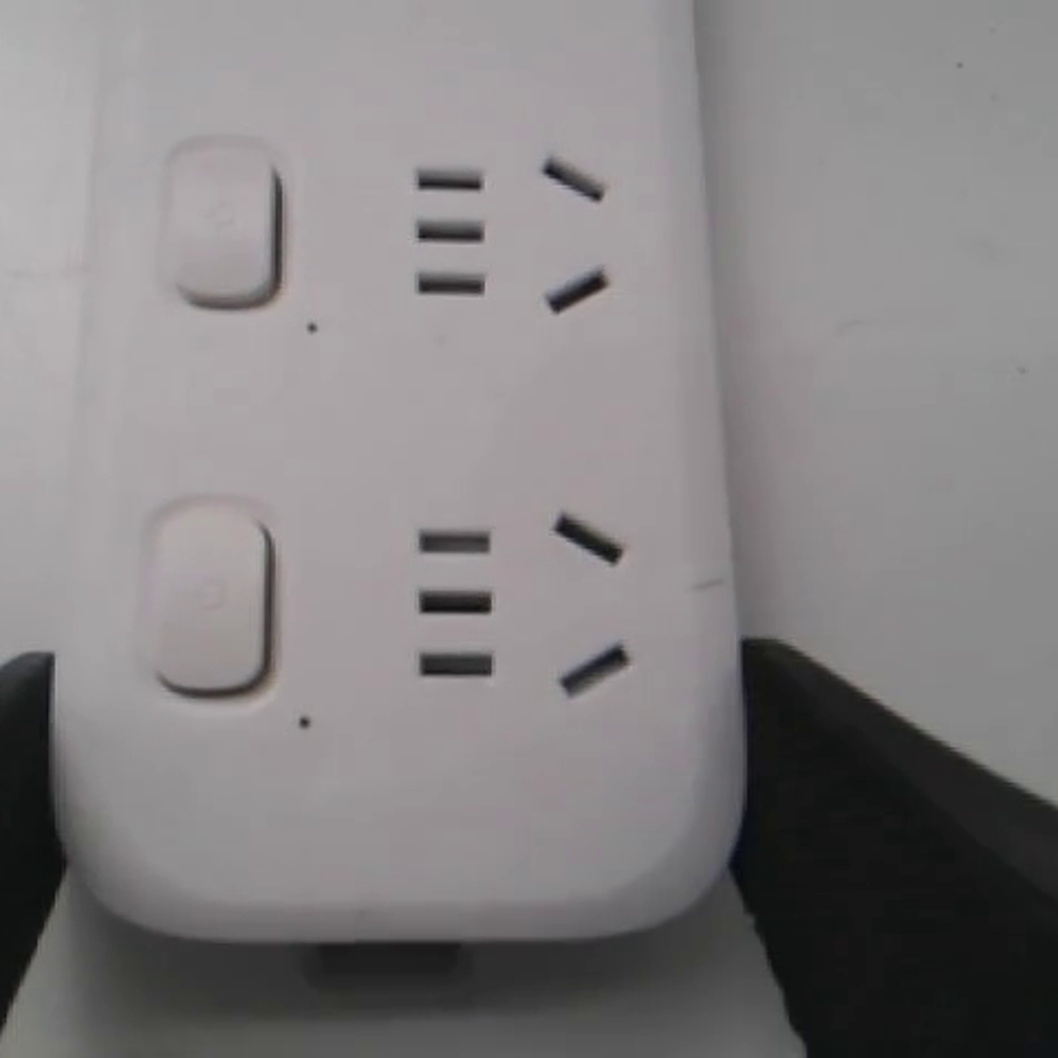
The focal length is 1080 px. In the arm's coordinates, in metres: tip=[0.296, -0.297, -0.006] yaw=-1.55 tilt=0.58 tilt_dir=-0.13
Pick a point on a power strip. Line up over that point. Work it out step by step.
Power strip: at (391, 441)
Where the gripper would land: (401, 769)
Offset right in the image ≈ -0.003 m
Offset up in the image ≈ 0.032 m
Image right, in the arm's axes = (cos(yaw), sin(yaw)) = (cos(-1.55), sin(-1.55)) = (0.021, -1.000)
Image up, in the arm's axes = (-sin(yaw), cos(yaw)) = (1.000, 0.021)
Move = offset right × image right + offset up × image up = -0.003 × (0.021, -1.000) + 0.032 × (1.000, 0.021) = (0.032, 0.004) m
Target = tip + move = (0.296, -0.297) + (0.032, 0.004) = (0.328, -0.293) m
Length of the move = √(0.032² + 0.004²) = 0.032 m
Lined up before the move (within 0.02 m)? 0.032 ≥ 0.02, so no
